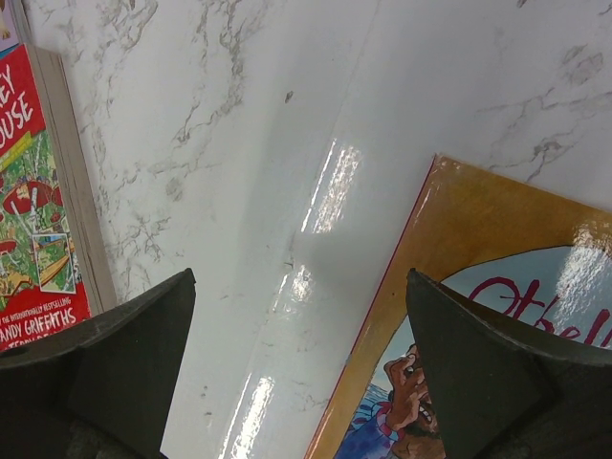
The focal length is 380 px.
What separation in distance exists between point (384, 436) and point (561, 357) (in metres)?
0.13

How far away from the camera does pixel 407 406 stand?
16.7cm

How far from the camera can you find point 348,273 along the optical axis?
0.580ft

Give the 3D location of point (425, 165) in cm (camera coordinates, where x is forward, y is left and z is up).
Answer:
(15.7, -5.1, 2.7)

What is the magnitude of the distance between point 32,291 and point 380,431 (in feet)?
0.79

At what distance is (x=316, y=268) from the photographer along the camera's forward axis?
0.18 m

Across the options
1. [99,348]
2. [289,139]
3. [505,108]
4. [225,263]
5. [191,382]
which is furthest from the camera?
[191,382]

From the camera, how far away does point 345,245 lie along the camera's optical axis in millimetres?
176

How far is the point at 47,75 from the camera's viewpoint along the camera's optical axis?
0.753ft

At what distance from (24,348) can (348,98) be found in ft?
0.48

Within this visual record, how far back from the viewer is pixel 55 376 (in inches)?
2.62

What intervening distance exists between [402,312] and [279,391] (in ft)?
0.28

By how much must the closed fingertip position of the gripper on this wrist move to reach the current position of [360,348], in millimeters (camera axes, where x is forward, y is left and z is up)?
(26, -29, -35)

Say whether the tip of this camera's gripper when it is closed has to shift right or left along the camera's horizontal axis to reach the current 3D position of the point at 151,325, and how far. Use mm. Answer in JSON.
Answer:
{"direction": "left", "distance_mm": 42}

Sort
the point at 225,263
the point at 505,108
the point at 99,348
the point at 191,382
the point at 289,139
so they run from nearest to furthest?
the point at 99,348 → the point at 505,108 → the point at 289,139 → the point at 225,263 → the point at 191,382

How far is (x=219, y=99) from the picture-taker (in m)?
0.20

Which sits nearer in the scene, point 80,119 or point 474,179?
point 474,179

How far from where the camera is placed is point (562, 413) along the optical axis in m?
0.06

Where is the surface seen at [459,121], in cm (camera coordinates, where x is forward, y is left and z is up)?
(15.0, -6.3, 4.4)

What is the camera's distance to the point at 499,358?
79 millimetres

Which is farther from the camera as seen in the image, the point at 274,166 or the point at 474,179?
the point at 274,166

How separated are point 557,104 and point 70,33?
0.896 feet

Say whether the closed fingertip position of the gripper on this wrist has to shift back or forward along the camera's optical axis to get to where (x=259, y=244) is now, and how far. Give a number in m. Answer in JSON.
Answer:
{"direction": "forward", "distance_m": 0.046}

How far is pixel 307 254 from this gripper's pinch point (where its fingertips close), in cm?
3.7

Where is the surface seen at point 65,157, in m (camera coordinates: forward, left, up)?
(0.231, 0.149, 0.046)

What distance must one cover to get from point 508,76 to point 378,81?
0.165 feet

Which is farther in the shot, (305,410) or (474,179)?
(305,410)
